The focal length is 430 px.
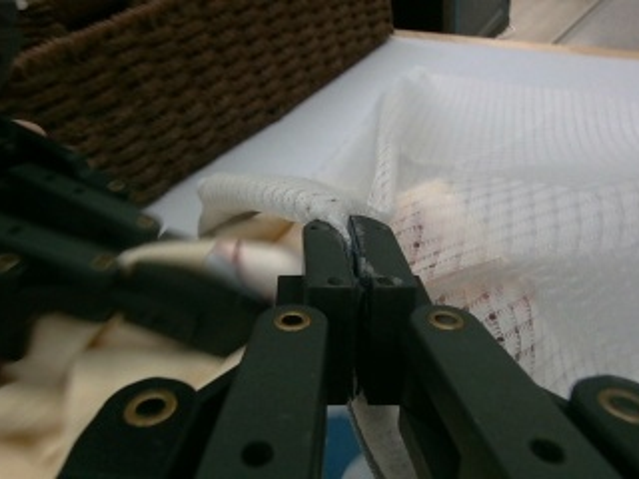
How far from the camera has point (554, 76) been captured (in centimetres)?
34.0

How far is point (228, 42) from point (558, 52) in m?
0.274

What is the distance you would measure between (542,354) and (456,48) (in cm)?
34.6

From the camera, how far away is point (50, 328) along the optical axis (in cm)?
12.9

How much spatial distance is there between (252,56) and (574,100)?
23.6cm

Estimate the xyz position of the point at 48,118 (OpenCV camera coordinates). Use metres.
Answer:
(-0.161, -0.072, 0.255)

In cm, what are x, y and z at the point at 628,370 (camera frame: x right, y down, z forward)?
(11.3, 4.8, 15.8)

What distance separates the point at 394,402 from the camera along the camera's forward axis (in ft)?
0.268

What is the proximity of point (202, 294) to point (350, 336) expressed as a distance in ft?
0.174

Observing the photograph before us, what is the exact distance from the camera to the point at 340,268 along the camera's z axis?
8.8 cm

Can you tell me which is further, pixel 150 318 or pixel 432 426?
pixel 150 318

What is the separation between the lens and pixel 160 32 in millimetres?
280

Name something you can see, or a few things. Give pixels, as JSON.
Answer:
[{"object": "white mesh bag", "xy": [544, 200]}]

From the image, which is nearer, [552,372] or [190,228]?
[552,372]

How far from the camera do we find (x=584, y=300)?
156 mm

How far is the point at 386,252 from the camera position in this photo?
0.094 meters

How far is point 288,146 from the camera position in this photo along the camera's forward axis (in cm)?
34.6

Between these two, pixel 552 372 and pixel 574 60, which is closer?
pixel 552 372
